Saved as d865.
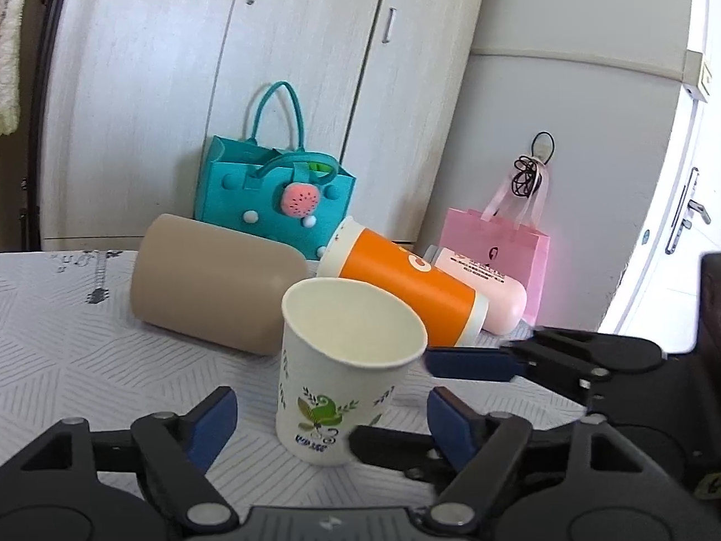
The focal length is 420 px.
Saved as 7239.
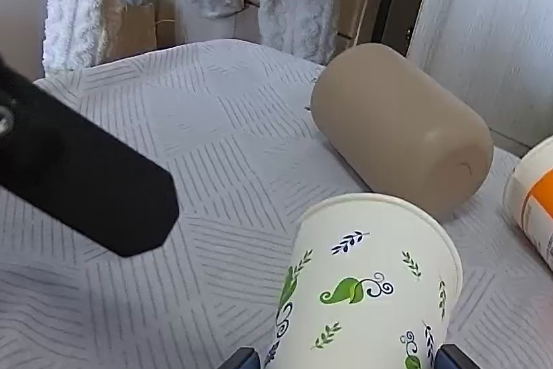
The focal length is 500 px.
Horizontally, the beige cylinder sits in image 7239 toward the right.
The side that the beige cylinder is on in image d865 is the left.
